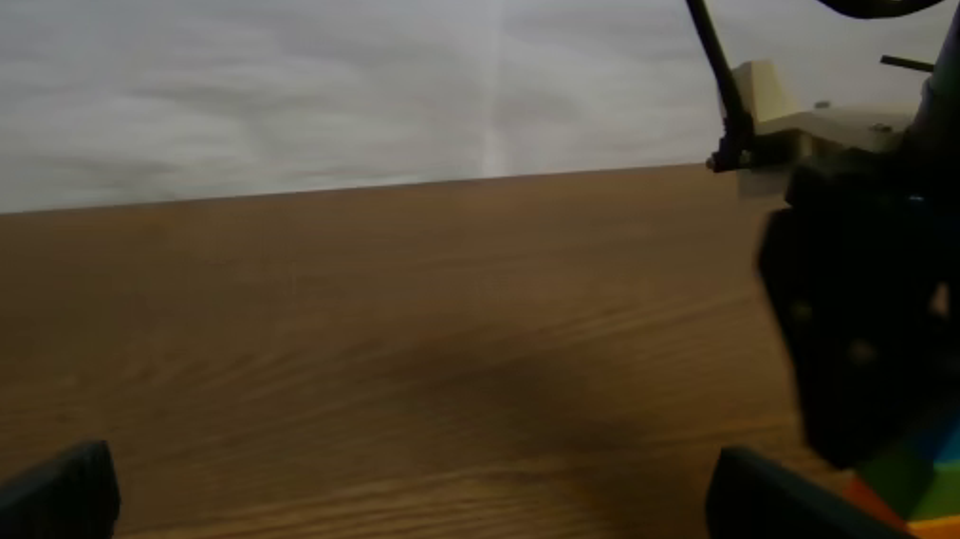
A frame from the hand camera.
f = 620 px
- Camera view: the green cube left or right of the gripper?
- Right.
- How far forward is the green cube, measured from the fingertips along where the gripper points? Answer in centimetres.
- Roughly 9.6 centimeters.
